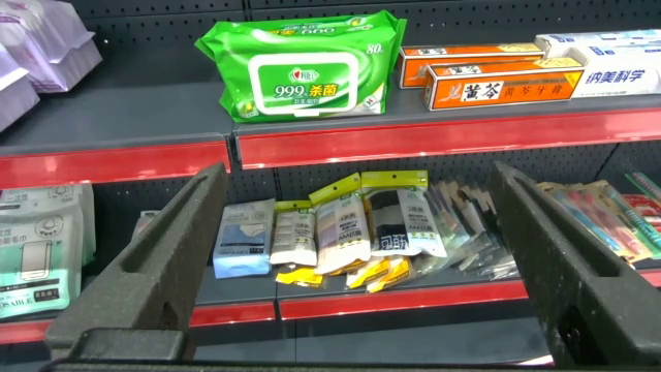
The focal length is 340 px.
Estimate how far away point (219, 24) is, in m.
0.366
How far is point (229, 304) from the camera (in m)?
0.691
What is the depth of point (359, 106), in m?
0.395
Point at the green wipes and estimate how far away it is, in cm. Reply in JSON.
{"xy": [301, 67], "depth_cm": 35.0}
